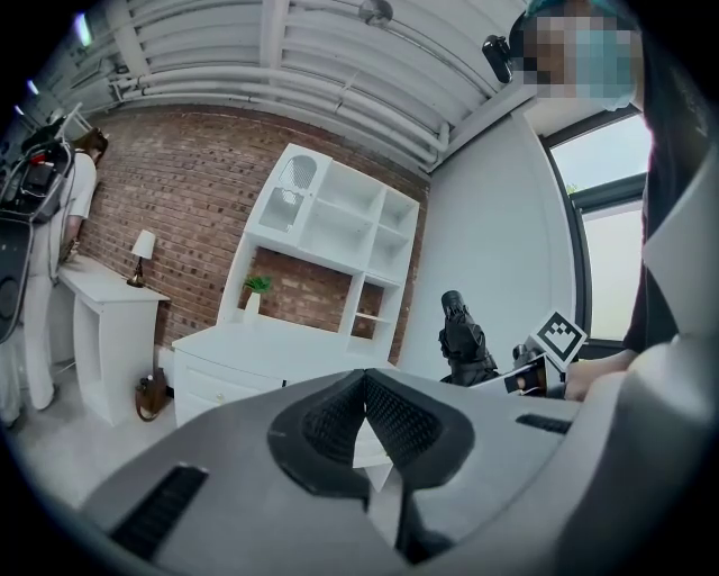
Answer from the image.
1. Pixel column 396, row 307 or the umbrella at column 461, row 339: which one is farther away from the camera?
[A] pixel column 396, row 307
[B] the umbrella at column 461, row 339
A
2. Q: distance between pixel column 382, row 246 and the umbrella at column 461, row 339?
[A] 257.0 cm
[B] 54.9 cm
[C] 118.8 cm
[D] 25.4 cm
C
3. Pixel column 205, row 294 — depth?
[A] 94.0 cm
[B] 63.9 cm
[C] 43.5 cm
A
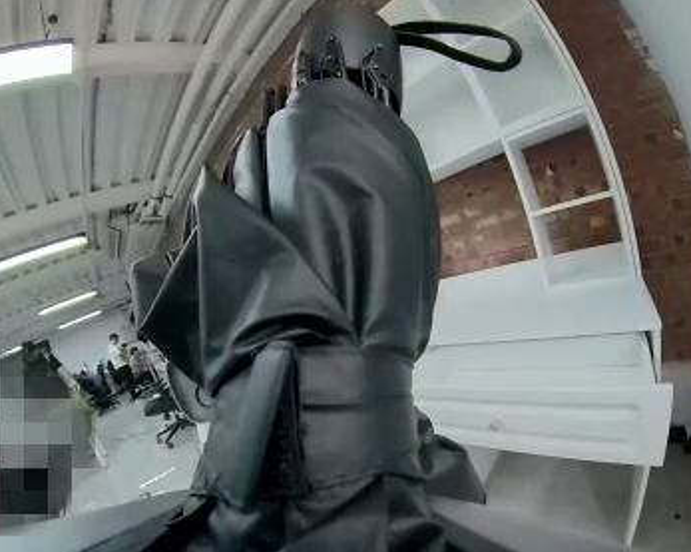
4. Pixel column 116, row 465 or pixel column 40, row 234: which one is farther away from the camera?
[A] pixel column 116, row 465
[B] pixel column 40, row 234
B
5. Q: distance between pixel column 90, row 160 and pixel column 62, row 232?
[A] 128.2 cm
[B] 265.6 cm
A
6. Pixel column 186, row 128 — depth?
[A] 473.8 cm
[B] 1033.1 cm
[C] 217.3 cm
C
